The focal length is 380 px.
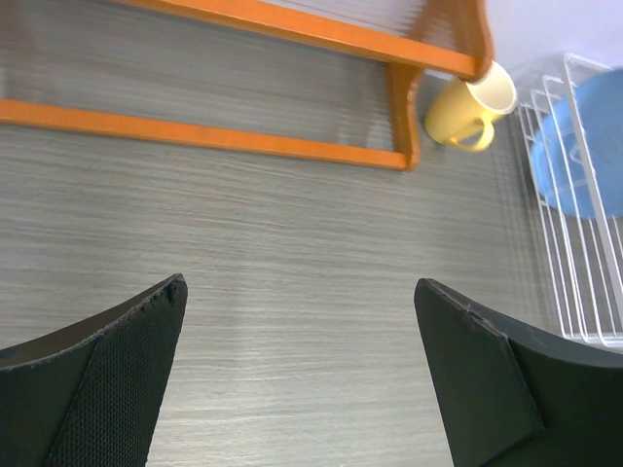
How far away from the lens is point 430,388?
44.2 centimetres

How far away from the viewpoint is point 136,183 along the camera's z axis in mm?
390

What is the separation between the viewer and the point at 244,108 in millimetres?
456

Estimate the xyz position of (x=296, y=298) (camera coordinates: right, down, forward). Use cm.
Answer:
(-1.7, 6.8, 41.5)

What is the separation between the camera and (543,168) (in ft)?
1.870

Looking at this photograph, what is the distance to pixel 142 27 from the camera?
1.437 feet

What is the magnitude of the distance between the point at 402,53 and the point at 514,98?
0.215m

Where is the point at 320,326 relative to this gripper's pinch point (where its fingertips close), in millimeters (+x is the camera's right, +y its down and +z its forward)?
(12, 81, 267)

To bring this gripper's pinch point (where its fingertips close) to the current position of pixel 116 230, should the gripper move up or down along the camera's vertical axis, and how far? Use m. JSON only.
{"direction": "up", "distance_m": 0.024}

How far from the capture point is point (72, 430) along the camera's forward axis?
0.246 feet

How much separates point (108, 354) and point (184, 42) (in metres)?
0.458

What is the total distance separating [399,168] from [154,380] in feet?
1.393

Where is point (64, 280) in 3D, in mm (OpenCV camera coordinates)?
(-225, 41, 344)

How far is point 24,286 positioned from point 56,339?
31.6cm

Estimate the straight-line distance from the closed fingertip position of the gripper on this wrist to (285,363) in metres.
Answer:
0.269

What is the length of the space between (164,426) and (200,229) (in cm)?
18.9

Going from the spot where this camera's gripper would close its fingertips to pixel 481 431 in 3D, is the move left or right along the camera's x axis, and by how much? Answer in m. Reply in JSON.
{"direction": "right", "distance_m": 0.046}

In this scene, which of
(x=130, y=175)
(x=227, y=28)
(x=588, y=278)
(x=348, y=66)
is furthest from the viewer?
(x=588, y=278)

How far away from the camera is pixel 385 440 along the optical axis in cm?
40.7

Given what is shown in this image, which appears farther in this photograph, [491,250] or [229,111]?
[491,250]

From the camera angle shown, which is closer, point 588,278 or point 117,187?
point 117,187

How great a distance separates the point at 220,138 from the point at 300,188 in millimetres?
106

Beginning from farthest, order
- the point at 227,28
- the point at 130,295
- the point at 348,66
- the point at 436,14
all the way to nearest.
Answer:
the point at 348,66
the point at 227,28
the point at 436,14
the point at 130,295

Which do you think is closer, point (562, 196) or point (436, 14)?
point (436, 14)

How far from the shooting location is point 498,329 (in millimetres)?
92

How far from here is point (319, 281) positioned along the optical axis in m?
0.430

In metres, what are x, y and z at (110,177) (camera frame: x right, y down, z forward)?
(-0.203, -0.058, 0.382)
